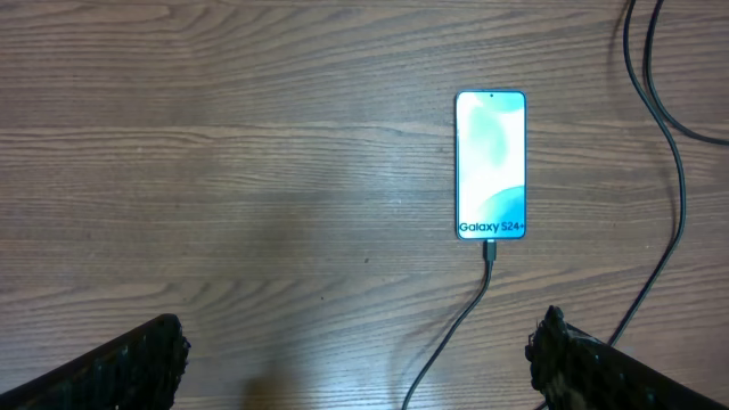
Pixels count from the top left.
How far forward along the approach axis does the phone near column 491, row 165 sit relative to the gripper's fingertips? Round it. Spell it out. Thirty centimetres.
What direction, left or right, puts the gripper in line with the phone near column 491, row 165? Right.
